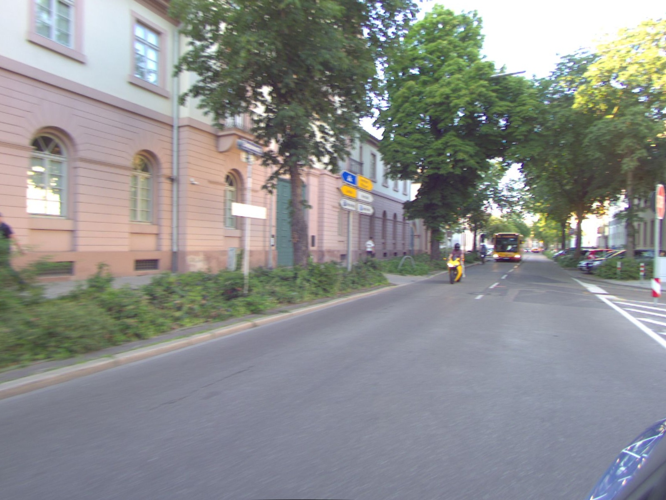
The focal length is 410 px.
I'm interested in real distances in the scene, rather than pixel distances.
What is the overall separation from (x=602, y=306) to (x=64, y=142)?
1513 cm

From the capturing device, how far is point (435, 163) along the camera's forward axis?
937 inches

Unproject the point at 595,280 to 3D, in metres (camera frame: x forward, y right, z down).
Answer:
(20.69, 12.47, 1.40)

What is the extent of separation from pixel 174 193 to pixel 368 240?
1563 centimetres

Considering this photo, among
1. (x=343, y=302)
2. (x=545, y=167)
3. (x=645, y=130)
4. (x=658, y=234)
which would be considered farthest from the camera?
(x=658, y=234)

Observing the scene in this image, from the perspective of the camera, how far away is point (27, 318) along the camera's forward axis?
506 cm

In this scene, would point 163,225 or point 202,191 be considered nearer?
point 163,225

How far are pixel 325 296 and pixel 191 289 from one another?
13.6 feet

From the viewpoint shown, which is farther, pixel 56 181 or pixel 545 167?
pixel 545 167

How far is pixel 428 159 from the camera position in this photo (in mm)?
27328

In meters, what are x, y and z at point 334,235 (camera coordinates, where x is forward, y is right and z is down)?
(25.74, 0.06, -0.85)

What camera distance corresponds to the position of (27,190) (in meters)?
10.2

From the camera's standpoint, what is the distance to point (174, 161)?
14603 mm

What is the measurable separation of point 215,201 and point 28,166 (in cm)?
658

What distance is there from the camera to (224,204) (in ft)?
55.6

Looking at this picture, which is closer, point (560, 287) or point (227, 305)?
point (227, 305)

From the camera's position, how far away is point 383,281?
16221mm

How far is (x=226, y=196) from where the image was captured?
17128 mm

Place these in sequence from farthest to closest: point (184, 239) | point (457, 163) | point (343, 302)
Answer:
point (457, 163)
point (184, 239)
point (343, 302)

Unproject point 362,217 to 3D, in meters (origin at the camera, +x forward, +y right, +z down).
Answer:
(31.41, 2.18, -2.36)

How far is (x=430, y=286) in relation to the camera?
50.7 feet

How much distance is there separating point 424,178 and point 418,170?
60 cm

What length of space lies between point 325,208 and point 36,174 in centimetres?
1570
